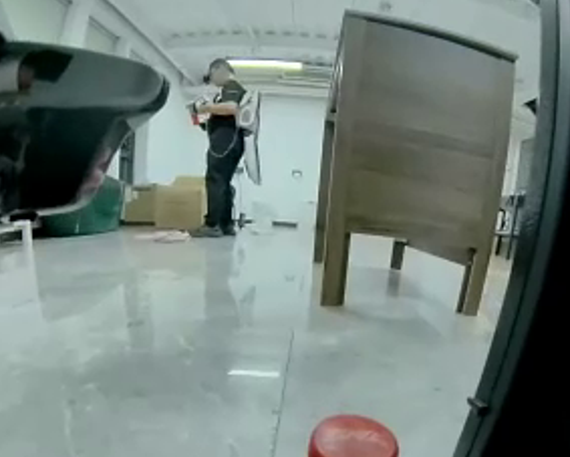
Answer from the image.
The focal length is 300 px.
Which lies at a shorter distance from the camera: the spot at pixel (144, 69) or the spot at pixel (184, 51)? Use a full sentence. The nearer to the camera, of the spot at pixel (144, 69) and the spot at pixel (184, 51), is the spot at pixel (144, 69).
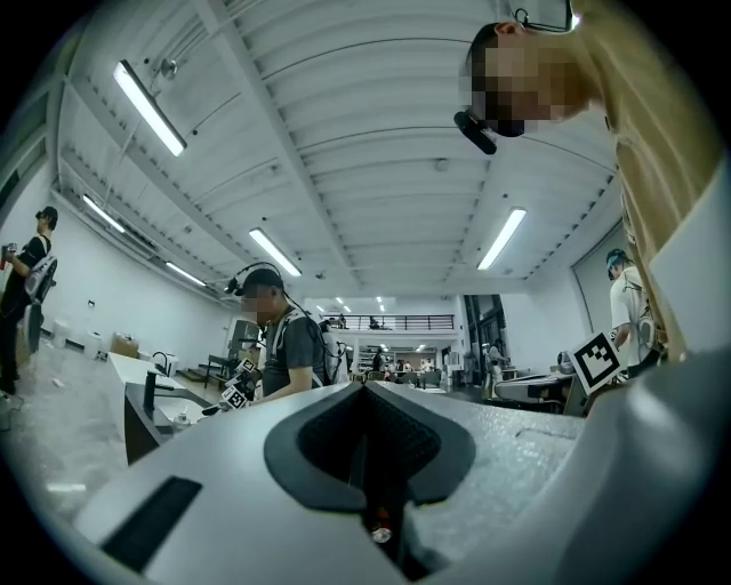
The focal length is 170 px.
Which lies at a shorter distance from the camera: the spot at pixel (479, 226) or the spot at pixel (434, 176)? Use a full sentence. The nearer to the camera, of the spot at pixel (479, 226) and the spot at pixel (434, 176), is the spot at pixel (434, 176).
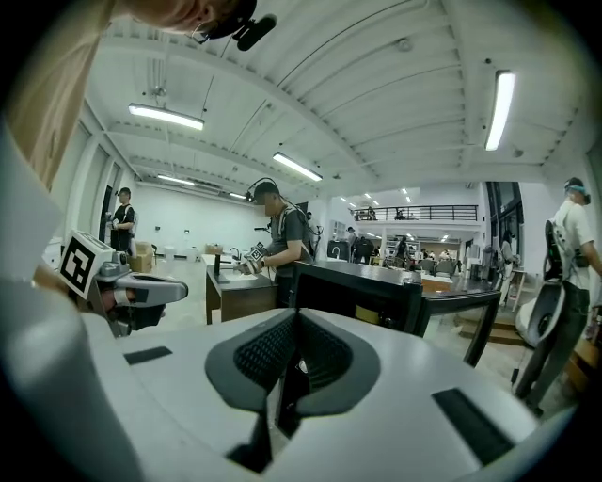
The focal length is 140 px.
Which lies at a shorter distance from the camera: the spot at pixel (427, 180) or the spot at pixel (290, 110)? Use a full sentence. The nearer to the camera, of the spot at pixel (427, 180) and the spot at pixel (290, 110), is the spot at pixel (290, 110).
